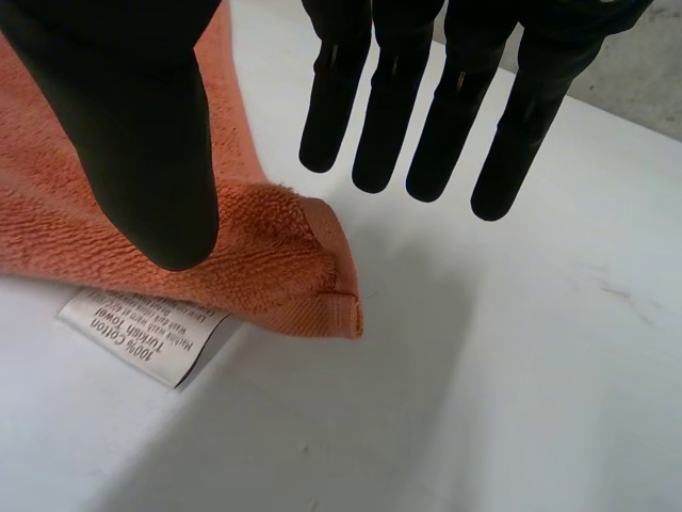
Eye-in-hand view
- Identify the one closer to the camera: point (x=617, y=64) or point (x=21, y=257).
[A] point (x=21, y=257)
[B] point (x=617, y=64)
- [A] point (x=21, y=257)
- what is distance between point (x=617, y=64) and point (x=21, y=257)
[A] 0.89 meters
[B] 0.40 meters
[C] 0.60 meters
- [C] 0.60 meters
